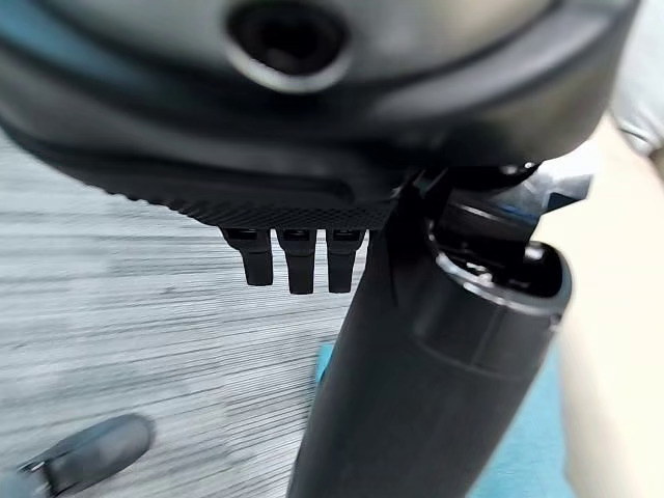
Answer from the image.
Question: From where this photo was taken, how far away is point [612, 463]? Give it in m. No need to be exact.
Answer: 0.35 metres.

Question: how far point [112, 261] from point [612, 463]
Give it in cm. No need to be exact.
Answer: 77 centimetres.

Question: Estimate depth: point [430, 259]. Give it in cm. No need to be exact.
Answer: 6 centimetres.

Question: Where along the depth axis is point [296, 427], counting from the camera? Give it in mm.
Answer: 583 millimetres.

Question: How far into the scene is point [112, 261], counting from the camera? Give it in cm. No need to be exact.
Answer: 54 centimetres.

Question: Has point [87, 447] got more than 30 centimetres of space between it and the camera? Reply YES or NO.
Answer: YES.

